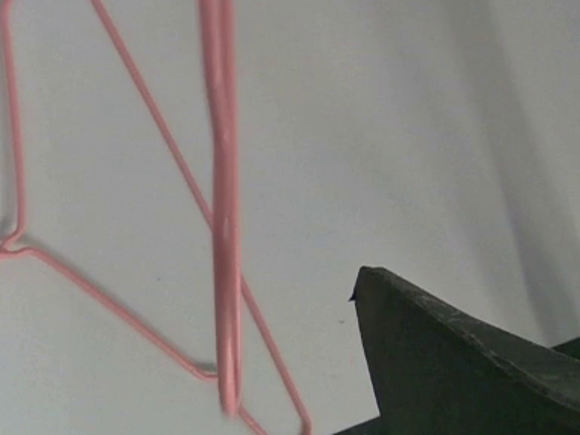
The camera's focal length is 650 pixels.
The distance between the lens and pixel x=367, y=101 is 0.516 m.
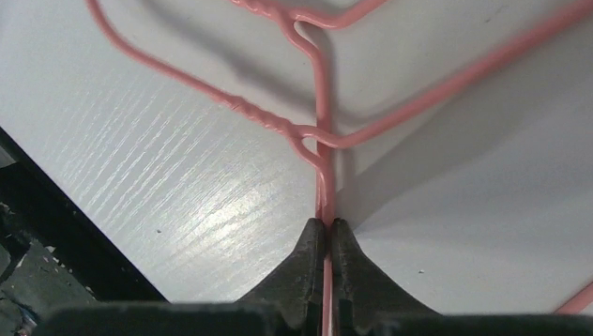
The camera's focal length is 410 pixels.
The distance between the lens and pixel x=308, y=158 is 0.142 m.
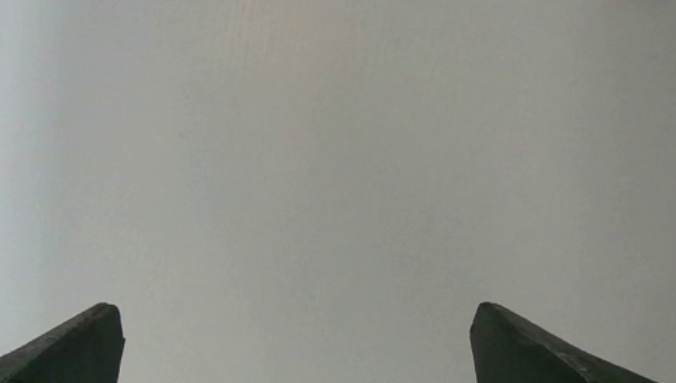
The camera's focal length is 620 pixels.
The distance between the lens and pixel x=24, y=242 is 0.451 m.
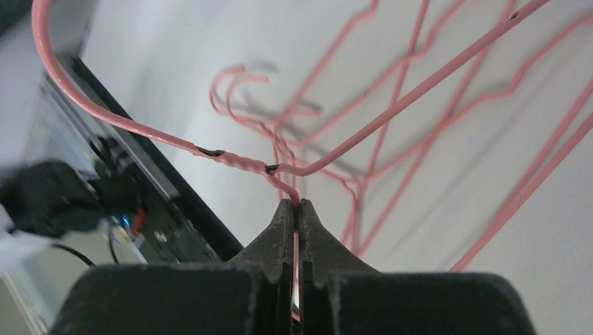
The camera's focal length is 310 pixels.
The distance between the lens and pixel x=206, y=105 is 0.392 m.
